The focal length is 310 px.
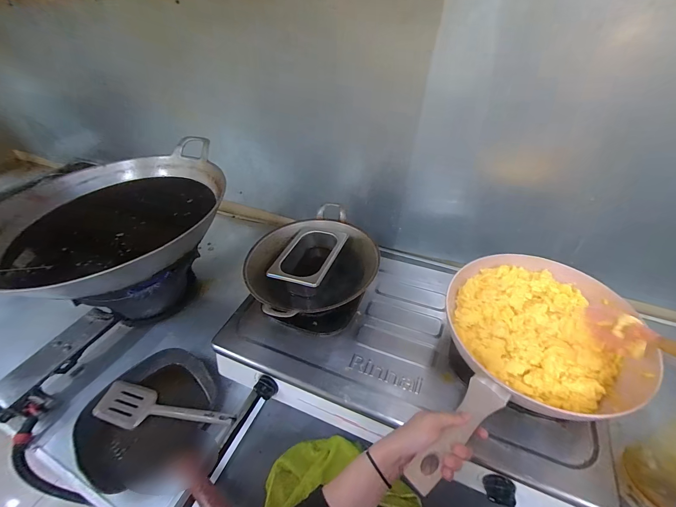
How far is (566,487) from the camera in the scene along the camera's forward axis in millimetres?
458

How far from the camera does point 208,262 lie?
1.01 metres

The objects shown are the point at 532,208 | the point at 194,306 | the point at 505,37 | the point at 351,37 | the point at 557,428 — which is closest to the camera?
the point at 557,428

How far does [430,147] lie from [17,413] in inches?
37.91

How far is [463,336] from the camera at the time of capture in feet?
1.83

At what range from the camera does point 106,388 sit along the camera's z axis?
61.5cm

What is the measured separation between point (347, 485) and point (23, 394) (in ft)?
2.01

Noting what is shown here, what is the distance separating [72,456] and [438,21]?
997 millimetres

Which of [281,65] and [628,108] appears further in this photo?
[281,65]

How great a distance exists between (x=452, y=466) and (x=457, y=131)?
62.0cm

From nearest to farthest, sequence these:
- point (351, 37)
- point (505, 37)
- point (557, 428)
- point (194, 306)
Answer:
point (557, 428) < point (505, 37) < point (351, 37) < point (194, 306)

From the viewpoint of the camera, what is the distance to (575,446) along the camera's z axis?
1.586ft

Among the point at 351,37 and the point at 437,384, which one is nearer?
the point at 437,384

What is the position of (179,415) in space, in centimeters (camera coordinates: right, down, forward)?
(-30.0, 30.8, 59.7)

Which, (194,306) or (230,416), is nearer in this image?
(230,416)

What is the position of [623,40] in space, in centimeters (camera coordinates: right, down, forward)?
(45.9, -34.3, 50.5)

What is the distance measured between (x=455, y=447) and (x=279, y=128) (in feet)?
2.89

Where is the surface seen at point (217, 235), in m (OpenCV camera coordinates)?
(-0.401, -0.060, 1.047)

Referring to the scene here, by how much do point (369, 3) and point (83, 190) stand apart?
770 mm

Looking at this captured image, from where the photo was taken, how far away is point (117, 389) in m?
0.61

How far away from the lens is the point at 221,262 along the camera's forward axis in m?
0.98

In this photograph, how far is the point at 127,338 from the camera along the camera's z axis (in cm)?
75.0

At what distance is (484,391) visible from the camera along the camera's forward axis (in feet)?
1.44
